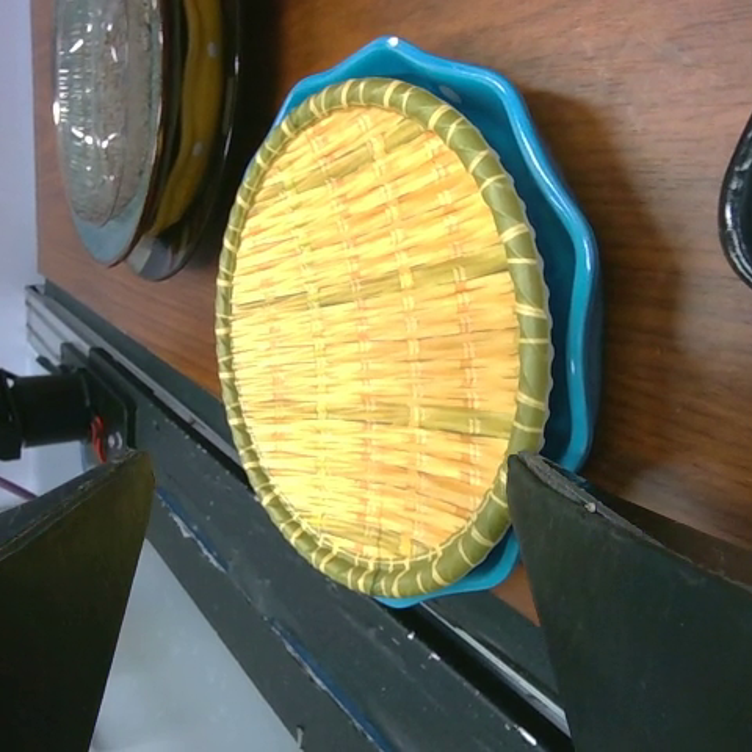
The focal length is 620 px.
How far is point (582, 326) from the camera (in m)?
0.152
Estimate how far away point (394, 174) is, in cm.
19.9
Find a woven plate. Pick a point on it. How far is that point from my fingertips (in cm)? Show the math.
Where the fingertips would meet: at (326, 460), depth ≈ 14.9 cm
Woven plate: at (384, 314), depth ≈ 21.8 cm
Ahead = object depth − fingertip depth = 21.8 − 14.9 = 6.9 cm
Right of the fingertips ≈ 2.0 cm
Down from the fingertips ≈ -4.3 cm
Total distance = √(ahead² + right² + down²) = √(6.9² + 2.0² + (-4.3)²) = 8.4 cm
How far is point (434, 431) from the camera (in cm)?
20.0
